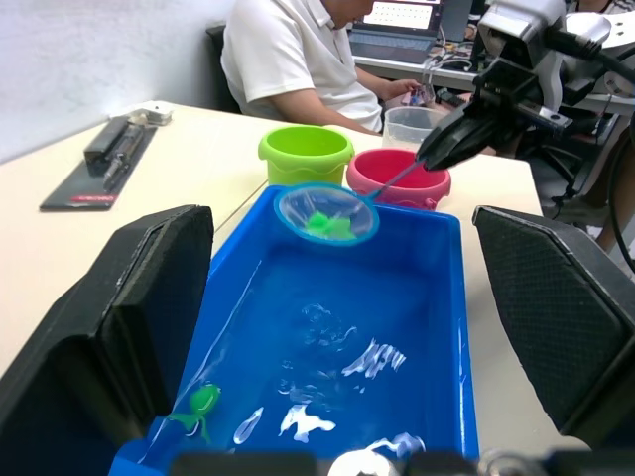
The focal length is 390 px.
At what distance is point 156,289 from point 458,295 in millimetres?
239

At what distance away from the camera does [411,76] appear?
1.110 metres

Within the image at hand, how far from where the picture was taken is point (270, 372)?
0.936 ft

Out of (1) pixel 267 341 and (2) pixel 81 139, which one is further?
(2) pixel 81 139

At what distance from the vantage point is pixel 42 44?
0.656 meters

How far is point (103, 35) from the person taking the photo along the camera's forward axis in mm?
744

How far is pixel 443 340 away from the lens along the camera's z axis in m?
0.259

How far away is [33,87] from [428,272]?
723 mm

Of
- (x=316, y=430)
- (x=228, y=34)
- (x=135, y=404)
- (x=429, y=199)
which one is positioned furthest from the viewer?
(x=228, y=34)

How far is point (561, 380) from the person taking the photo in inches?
2.65

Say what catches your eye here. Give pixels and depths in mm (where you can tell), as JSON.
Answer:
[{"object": "clear cup", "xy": [409, 127]}, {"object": "white shirt", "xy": [287, 51], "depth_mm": 838}]

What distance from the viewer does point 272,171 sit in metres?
0.447

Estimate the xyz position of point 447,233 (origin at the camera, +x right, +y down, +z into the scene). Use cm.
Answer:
(11.6, -0.4, 33.7)

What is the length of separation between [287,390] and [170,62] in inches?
34.10

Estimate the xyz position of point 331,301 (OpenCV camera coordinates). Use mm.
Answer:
(15, 57, 348)

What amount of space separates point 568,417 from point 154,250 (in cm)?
7.7

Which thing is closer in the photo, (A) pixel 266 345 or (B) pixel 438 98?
(A) pixel 266 345

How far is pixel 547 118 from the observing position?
0.285m
